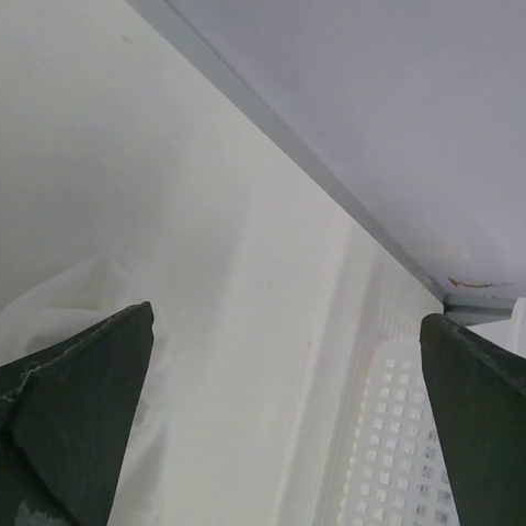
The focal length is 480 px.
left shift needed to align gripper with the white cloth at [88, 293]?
yep

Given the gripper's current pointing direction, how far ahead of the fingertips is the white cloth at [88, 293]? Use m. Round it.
0.02

